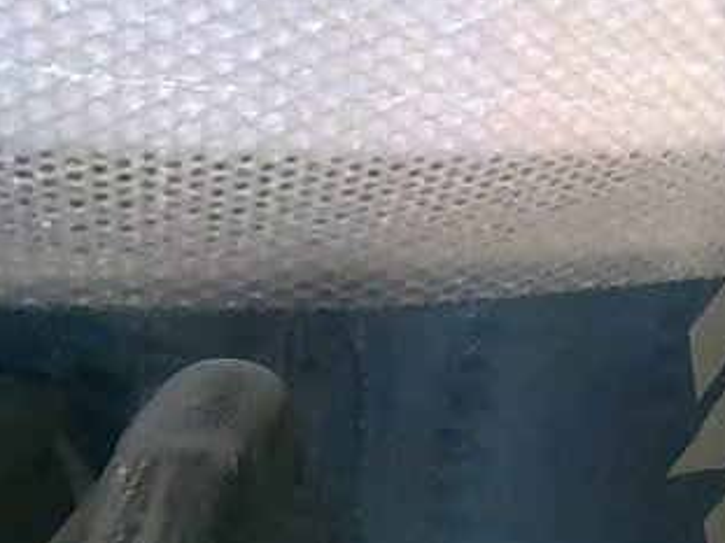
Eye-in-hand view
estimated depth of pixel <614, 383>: 0.449 meters.
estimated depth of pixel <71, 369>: 0.364 meters.
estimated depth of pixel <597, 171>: 0.367 meters.
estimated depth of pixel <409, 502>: 0.436 meters.
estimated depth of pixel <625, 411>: 0.458 meters.
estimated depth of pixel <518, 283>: 0.404 meters.
